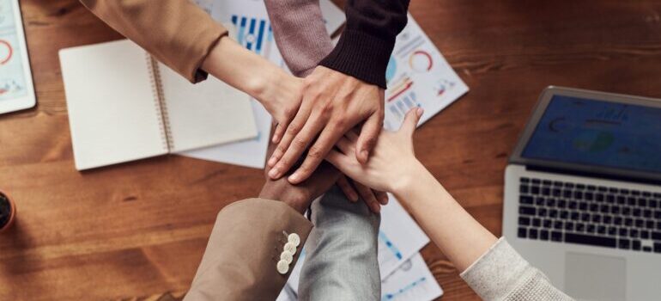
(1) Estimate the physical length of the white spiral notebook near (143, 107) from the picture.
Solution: 0.29 m
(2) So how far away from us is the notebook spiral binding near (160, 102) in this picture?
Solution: 1.58 m
